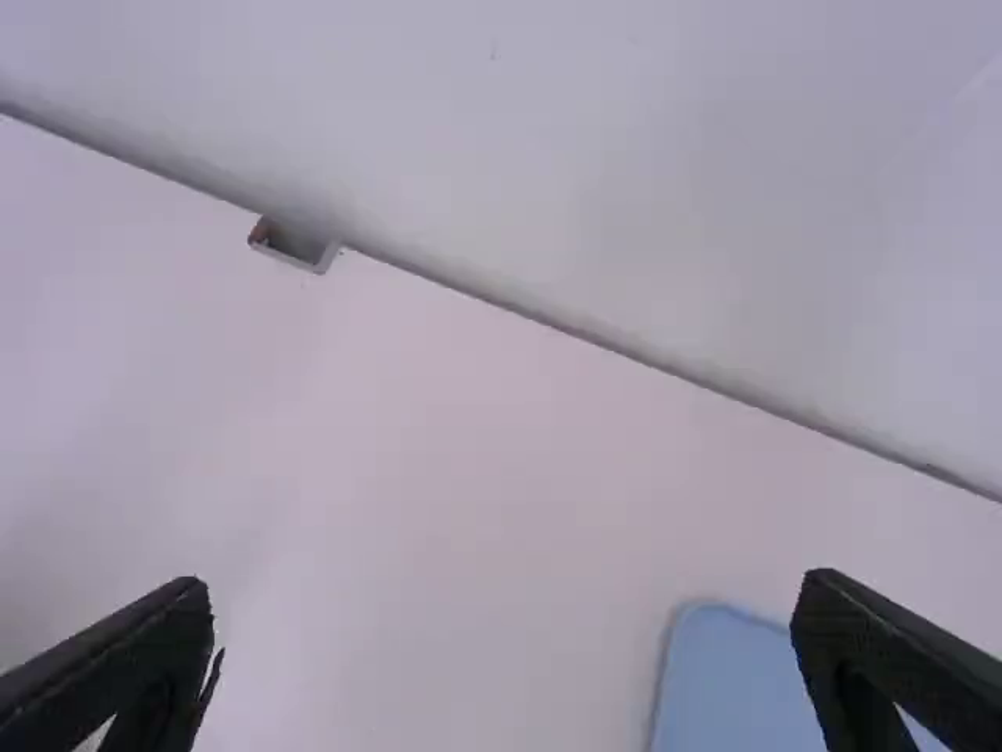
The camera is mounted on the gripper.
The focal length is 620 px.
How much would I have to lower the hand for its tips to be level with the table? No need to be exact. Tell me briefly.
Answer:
The tool tip's height over the table is 323 mm.
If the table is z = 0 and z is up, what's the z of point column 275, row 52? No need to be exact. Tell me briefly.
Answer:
Measured up from the table, point column 275, row 52 is at 137 mm.
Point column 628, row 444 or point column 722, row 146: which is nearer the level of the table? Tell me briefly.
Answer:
Of point column 628, row 444 and point column 722, row 146, point column 628, row 444 is lower.
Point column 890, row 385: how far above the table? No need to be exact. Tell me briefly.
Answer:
Relative to the table, the height of point column 890, row 385 is 65 mm.
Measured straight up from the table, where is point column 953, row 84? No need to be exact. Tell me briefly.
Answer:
Point column 953, row 84 is 269 mm above the table.
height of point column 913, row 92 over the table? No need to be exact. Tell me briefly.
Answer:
Relative to the table, the height of point column 913, row 92 is 260 mm.
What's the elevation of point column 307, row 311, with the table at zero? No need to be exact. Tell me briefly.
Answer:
Relative to the table, the height of point column 307, row 311 is 0 mm.
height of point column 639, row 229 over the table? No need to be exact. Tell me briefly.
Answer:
Measured up from the table, point column 639, row 229 is at 115 mm.
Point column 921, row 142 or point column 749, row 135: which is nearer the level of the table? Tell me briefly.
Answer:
Of point column 921, row 142 and point column 749, row 135, point column 749, row 135 is lower.
